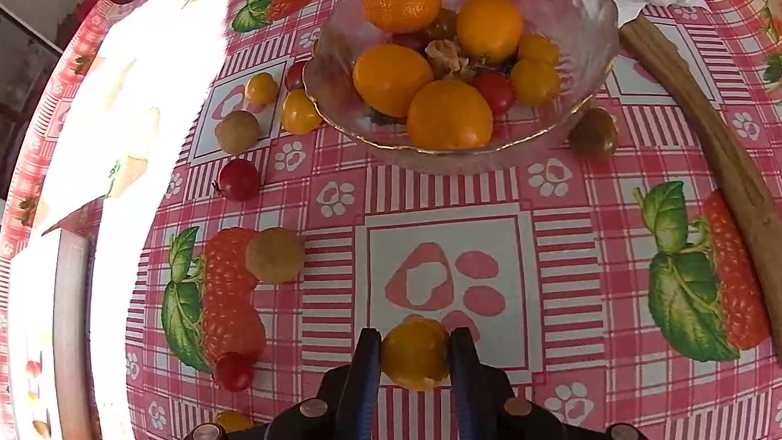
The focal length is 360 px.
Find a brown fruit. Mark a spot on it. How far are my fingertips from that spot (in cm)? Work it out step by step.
Where the fingertips would meet: pixel (415, 349), depth ≈ 12.9 cm
Brown fruit: pixel (274, 255), depth ≈ 14.4 cm
Forward = object depth - fingertip depth = 14.4 - 12.9 = 1.5 cm
Right of the fingertips ≈ -5.9 cm
Down from the fingertips ≈ -3.4 cm
Distance = sqrt(forward^2 + right^2 + down^2) = sqrt(1.5^2 + (-5.9)^2 + (-3.4)^2) = 7.0 cm
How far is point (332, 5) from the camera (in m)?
0.208
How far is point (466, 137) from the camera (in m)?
0.126
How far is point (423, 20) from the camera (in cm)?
13.8
